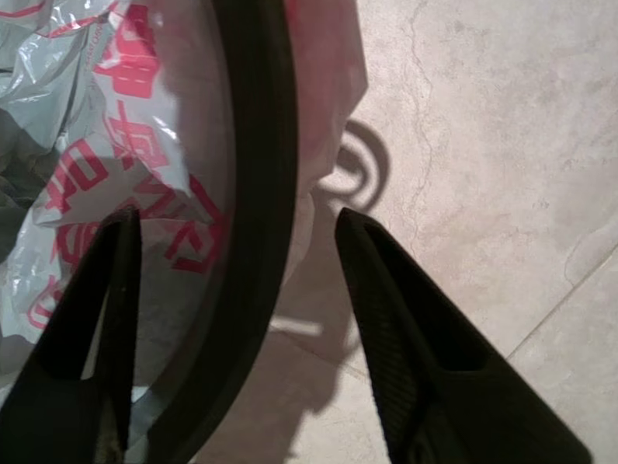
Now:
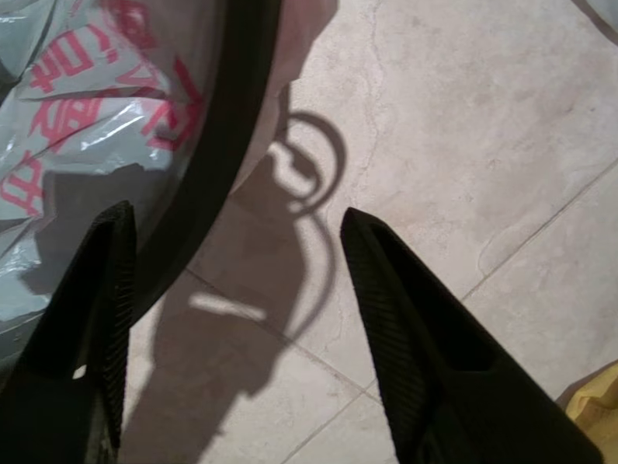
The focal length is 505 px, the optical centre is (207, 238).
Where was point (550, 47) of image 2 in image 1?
out of view
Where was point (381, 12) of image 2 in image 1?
[419, 22]
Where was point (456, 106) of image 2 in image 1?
[517, 108]
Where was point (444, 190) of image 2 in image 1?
[514, 199]
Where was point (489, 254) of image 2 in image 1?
[576, 262]
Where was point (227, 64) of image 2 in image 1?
[246, 191]
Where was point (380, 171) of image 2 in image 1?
[438, 188]
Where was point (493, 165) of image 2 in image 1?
[568, 166]
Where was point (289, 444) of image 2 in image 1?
out of view
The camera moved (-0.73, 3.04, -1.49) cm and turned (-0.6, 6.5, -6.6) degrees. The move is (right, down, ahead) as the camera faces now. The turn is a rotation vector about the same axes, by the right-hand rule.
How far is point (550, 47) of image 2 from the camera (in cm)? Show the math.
Same point in image 1: out of view, so can't triangulate
Estimated depth ≈ 36.7 cm
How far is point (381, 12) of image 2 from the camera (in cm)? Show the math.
Same point in image 1: (419, 22)
Lens distortion: small
With the camera's turn undone = (419, 22) rotated by (0.6, -6.5, 6.6) degrees = (378, 47)
Shift in y = 47 - 12 = 35 px
Pixels from centre = 47 - 238 = -191 px
Depth = (focal length * move down - pixels from centre * move ahead) / shift = (505 * 3.04 - (-191) * (-1.49)) / 35 = (1535.2 - 284.59) / 35 = 1250.61 / 35 = 35.7 cm
